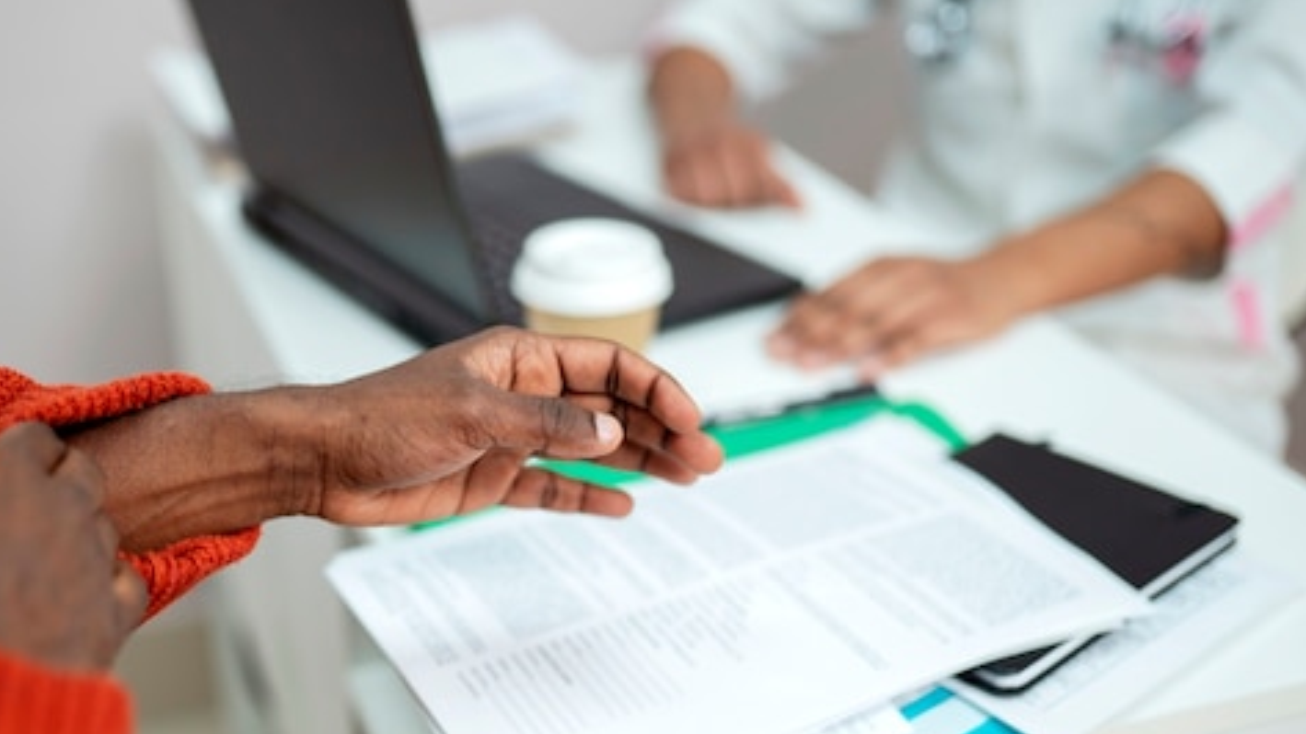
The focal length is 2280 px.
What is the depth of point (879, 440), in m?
1.074
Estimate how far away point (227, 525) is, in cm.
96.9
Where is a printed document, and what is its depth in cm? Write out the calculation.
Position in the image: (710, 616)
Edges: (401, 671), (1103, 567)
Size in the image = √((1103 − 401)² + (671 − 567)²) = 710 px
True size ≈ 29.6 cm
Distance from the camera = focal length × true size / size in the image = 2280 × 29.6 / 710 = 95.1 cm
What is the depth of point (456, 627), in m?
0.960
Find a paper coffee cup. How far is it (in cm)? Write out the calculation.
Position in the image: (592, 280)
Edges: (512, 271), (672, 291)
Size in the image = √((672 − 512)² + (291 − 271)²) = 161 px
True size ≈ 7.9 cm
Distance from the camera = focal length × true size / size in the image = 2280 × 7.9 / 161 = 111.9 cm
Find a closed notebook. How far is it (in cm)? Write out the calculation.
Position in the image: (1094, 528)
Edges: (953, 456), (1235, 539)
Size in the image = √((1235 − 953)² + (539 − 456)²) = 294 px
True size ≈ 12.8 cm
Distance from the camera = focal length × true size / size in the image = 2280 × 12.8 / 294 = 99.3 cm
